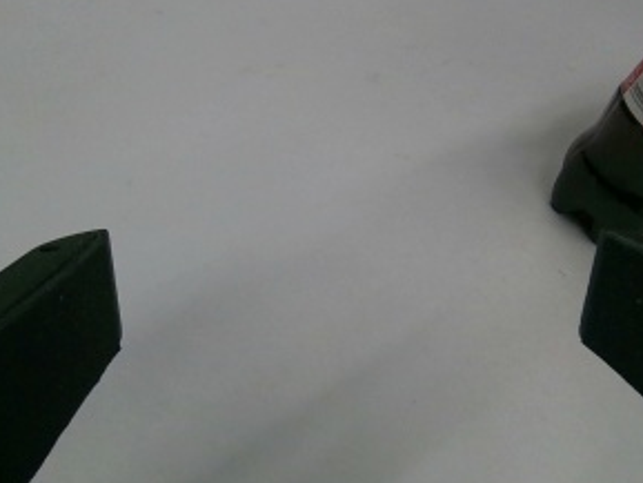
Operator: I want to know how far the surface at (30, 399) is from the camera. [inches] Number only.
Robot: 2.7
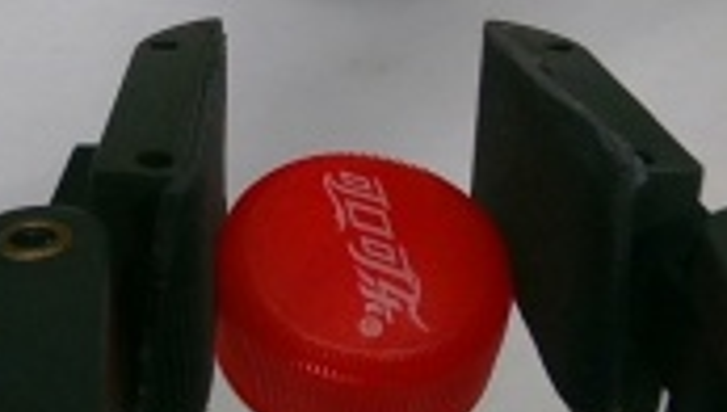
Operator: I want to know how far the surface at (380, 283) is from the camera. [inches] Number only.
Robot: 3.2
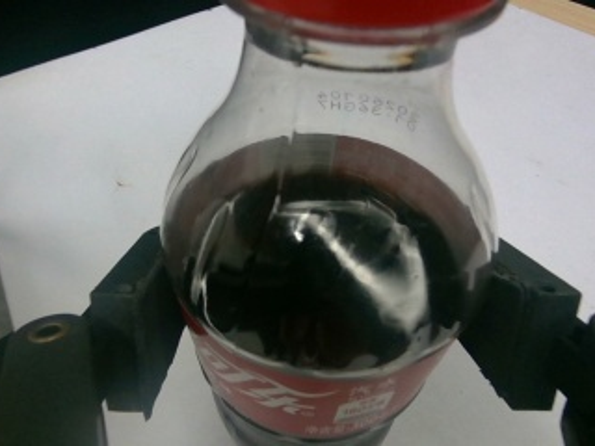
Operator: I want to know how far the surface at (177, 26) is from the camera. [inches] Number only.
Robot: 15.7
